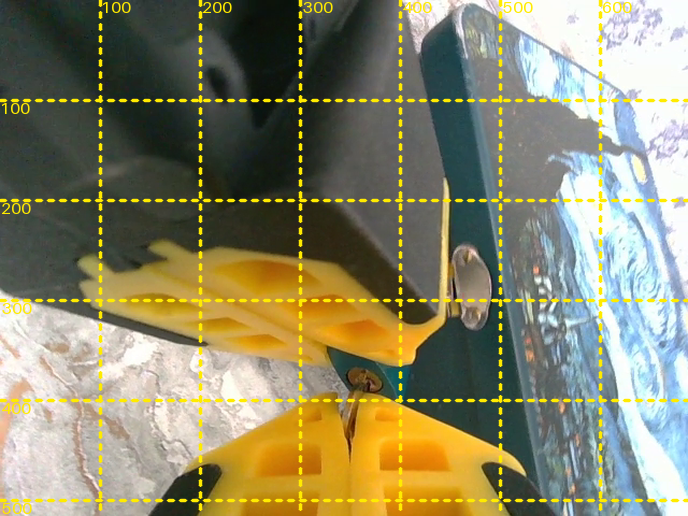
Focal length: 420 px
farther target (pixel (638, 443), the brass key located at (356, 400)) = pixel (638, 443)
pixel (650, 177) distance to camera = 183mm
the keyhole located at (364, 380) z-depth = 95mm
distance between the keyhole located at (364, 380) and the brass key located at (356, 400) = 8mm
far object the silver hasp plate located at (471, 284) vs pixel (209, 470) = the silver hasp plate located at (471, 284)
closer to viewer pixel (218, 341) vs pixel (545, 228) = pixel (218, 341)
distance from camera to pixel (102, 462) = 110mm
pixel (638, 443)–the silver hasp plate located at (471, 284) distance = 79mm
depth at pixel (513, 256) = 108mm
